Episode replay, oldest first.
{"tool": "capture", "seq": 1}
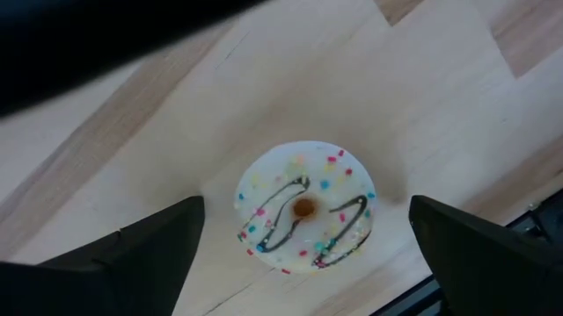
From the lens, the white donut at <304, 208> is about 9.6 cm away.
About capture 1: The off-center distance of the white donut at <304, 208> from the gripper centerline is 0.3 cm to the left.
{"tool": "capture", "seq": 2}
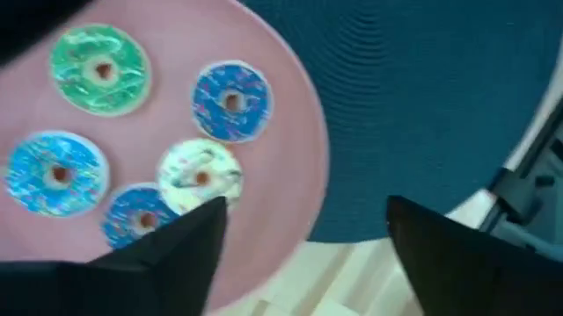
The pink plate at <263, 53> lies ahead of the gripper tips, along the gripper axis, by 8.1 cm.
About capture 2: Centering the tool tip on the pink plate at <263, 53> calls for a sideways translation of 2.2 cm to the left.
